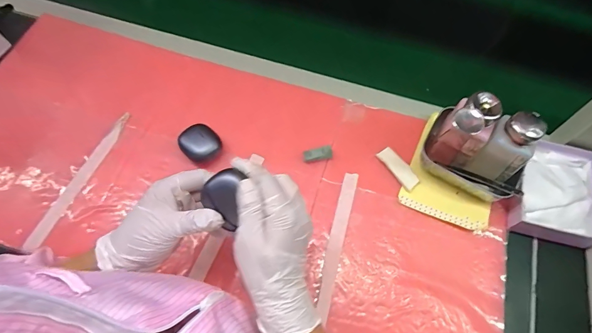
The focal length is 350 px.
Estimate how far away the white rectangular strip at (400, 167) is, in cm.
50.2
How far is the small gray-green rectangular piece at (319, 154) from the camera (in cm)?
49.8
